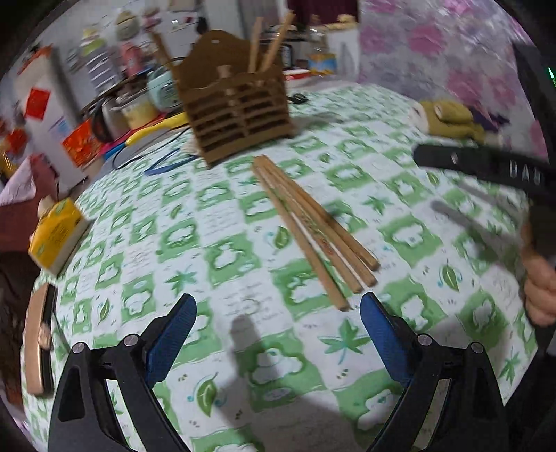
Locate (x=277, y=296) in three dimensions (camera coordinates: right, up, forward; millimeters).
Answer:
(-1, -40, 141)

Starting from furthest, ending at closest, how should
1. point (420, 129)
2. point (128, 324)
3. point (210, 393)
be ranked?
point (420, 129) > point (128, 324) > point (210, 393)

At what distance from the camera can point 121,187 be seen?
0.314m

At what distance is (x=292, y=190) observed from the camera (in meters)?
0.209

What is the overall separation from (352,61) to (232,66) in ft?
2.325

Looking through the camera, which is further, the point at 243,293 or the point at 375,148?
the point at 375,148

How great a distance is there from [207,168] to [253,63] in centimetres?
17.6

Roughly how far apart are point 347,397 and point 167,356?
94 mm

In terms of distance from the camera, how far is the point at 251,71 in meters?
0.244

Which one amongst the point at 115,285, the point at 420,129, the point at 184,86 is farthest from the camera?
the point at 420,129

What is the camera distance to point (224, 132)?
25.9 centimetres

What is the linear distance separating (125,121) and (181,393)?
1.052 m

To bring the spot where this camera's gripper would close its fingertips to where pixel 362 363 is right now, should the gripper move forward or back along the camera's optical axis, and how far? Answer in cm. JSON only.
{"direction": "back", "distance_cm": 3.0}

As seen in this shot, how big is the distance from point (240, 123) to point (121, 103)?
804 mm

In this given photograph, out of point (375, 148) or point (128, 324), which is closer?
point (128, 324)

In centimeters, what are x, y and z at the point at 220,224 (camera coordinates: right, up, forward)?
(-5.6, 1.2, 19.8)

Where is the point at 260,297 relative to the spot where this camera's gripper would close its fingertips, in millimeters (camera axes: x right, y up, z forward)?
(-13, -7, 12)

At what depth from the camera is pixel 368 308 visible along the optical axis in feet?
0.332

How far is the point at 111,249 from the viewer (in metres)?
0.204

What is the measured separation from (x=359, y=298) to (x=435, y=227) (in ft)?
0.330

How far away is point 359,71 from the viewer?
591 mm

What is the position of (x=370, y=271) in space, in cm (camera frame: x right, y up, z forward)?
(6.5, -2.4, 14.1)

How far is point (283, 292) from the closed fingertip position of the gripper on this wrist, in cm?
1.3

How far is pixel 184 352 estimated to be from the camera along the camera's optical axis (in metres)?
0.120

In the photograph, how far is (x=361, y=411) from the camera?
0.081m

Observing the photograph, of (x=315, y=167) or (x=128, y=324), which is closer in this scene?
(x=128, y=324)

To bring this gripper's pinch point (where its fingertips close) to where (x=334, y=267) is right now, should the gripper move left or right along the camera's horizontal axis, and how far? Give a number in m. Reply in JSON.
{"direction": "right", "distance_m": 0.040}
